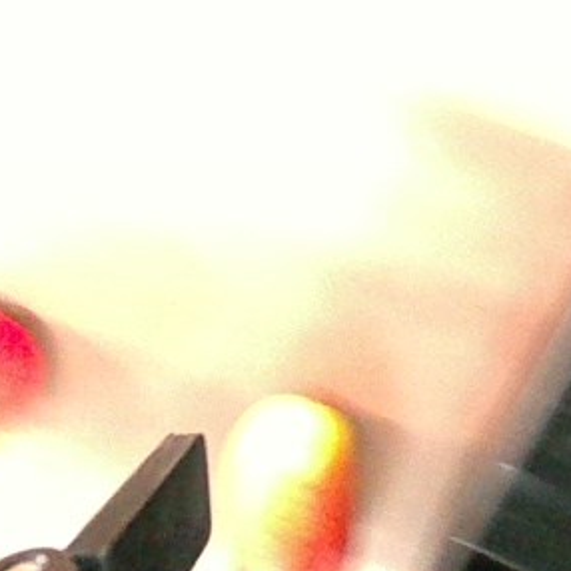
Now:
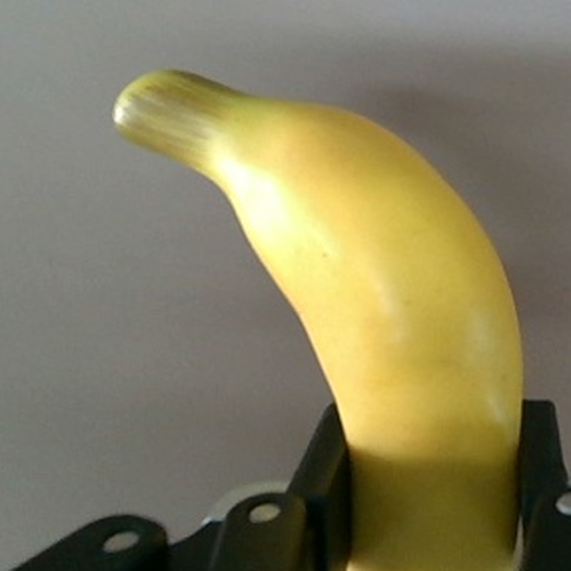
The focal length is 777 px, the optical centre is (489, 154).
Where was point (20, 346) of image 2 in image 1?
out of view
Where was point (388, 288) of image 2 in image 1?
out of view
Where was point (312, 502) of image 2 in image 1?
on the gripper
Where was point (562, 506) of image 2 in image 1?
on the gripper
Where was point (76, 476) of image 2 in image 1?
out of view
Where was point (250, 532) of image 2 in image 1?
on the gripper
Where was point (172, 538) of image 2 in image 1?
on the gripper
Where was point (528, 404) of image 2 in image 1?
on the gripper
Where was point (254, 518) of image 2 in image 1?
on the gripper
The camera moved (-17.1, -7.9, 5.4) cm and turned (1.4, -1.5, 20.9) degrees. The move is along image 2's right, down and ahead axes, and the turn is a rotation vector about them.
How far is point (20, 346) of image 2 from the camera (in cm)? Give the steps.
In image 1: out of view, so can't triangulate
Estimated depth ≈ 33.1 cm
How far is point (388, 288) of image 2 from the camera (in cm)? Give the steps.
In image 1: out of view, so can't triangulate
Estimated depth ≈ 13.7 cm
